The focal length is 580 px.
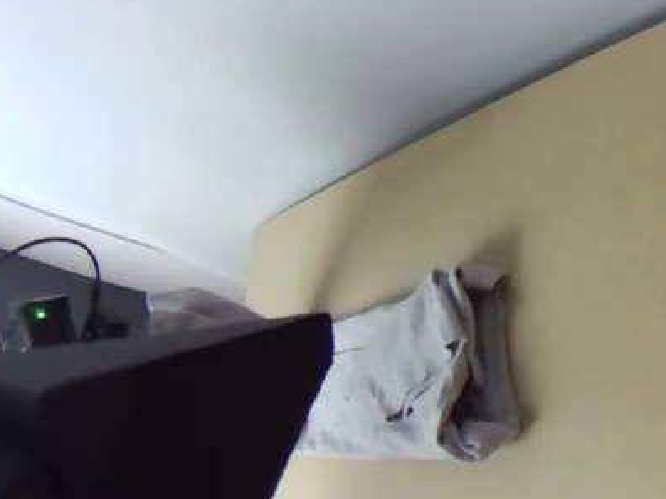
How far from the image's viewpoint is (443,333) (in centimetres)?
52.4

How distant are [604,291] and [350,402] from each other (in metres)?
0.369

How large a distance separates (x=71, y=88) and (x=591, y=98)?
0.667 meters

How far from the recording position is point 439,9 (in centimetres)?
51.0

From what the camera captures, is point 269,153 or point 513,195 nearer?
point 513,195

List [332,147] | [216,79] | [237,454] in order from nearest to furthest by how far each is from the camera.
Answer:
[237,454] → [216,79] → [332,147]

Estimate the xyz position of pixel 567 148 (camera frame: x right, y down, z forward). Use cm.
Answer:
(20.9, -9.1, 48.3)

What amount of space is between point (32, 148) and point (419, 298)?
772 mm

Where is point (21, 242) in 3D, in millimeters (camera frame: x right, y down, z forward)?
(-1004, 9, 1638)

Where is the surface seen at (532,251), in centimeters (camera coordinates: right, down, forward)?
(17.8, 0.3, 49.8)

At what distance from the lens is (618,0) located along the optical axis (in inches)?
17.68

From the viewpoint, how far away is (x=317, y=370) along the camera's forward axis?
107 mm

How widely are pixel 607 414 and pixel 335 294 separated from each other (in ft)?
1.457

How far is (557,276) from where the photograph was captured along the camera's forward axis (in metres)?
0.465

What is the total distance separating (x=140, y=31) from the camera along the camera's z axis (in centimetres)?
59.6

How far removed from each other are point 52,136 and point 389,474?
74.1cm

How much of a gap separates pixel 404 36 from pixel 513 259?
0.250 meters

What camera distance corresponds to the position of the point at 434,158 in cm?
65.5

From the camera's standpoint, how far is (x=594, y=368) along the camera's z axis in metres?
0.413

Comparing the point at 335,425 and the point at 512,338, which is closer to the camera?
the point at 512,338

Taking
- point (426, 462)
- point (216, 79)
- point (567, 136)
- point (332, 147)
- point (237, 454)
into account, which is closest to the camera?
point (237, 454)

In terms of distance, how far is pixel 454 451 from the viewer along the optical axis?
48.5 cm

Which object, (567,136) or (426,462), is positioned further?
(426,462)
